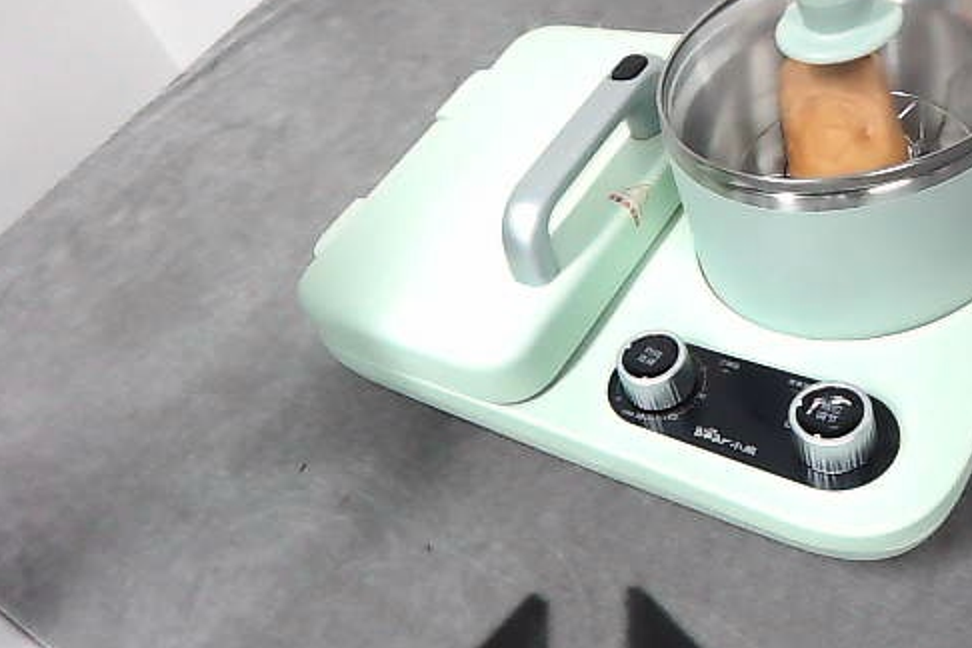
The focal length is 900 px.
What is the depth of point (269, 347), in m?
0.610
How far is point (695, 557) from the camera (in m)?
0.425
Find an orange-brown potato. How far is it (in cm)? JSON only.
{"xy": [839, 119], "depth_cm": 37.5}
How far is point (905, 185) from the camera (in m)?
0.337
